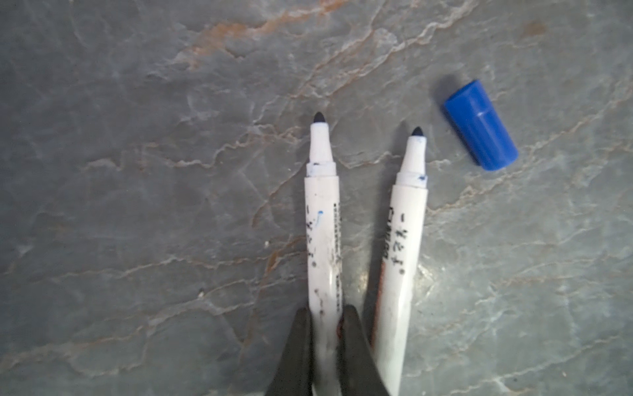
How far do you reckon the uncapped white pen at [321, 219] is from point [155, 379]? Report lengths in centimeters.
9.6cm
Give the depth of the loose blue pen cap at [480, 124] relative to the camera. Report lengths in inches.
3.5in
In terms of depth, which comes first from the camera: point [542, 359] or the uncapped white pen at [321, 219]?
the uncapped white pen at [321, 219]
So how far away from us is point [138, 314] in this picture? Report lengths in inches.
3.6in
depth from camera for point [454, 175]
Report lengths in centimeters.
10.0cm
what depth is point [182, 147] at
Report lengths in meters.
0.089m
